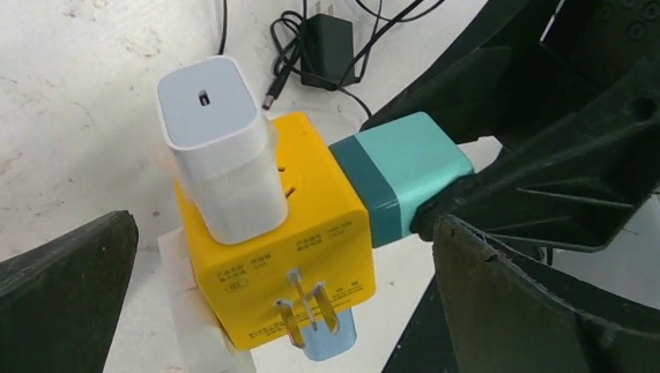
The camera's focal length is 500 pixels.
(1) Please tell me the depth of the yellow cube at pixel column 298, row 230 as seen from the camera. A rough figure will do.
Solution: 160 mm
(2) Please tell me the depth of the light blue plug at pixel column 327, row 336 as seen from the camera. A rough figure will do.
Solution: 204 mm
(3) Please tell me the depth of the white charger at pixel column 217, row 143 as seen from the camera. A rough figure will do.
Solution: 131 mm
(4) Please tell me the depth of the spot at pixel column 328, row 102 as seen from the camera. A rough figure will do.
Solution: 392 mm
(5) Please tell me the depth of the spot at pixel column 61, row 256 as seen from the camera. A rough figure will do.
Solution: 103 mm
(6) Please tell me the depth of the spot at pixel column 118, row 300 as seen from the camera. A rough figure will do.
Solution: 135 mm
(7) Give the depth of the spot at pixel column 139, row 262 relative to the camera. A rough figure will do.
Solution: 285 mm
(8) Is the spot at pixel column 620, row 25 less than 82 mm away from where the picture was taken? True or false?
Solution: false
